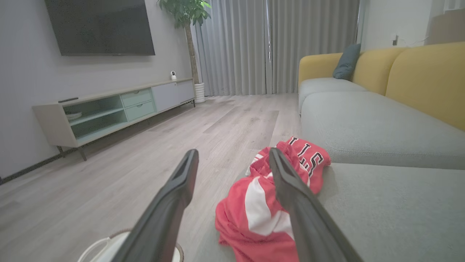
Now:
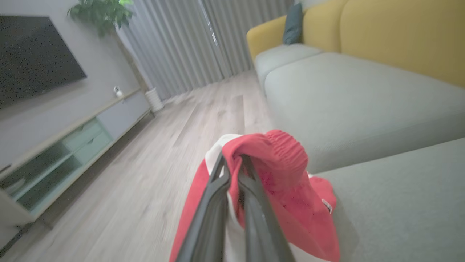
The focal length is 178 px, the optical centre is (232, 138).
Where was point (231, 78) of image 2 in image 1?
[273, 95]
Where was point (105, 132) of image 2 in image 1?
[153, 103]
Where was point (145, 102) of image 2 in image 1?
[192, 91]
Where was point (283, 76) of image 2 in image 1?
[322, 99]
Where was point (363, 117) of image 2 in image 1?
[379, 137]
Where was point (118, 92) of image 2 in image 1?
[173, 76]
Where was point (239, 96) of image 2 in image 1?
[275, 111]
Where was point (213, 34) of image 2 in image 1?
[269, 52]
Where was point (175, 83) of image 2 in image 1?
[221, 85]
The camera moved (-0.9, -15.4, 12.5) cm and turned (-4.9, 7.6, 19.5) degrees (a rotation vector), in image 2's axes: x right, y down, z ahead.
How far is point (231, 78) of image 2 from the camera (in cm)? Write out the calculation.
Same point in image 1: (273, 95)
Lens distortion: small
Corrected for the turn = (273, 95) rotated by (4.9, -7.6, -19.5) degrees = (231, 72)
Parallax in y = 72 - 78 = -6 px, too small to triangulate
Depth by eye ≈ 342.8 cm
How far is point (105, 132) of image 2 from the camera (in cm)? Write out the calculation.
Same point in image 1: (153, 103)
Lens distortion: small
Corrected for the turn = (153, 103) rotated by (4.9, -7.6, -19.5) degrees = (111, 119)
Parallax in y = 119 - 132 = -13 px
Pixels from centre = 119 - 138 = -19 px
Depth = (focal length · move down - pixels from centre · move ahead) / parallax = (178 · (-15.4) - (-19) · 12.5) / (-13) = (-2741.2 - (-237.5)) / (-13) = -2503.7 / (-13) = 192.6 cm
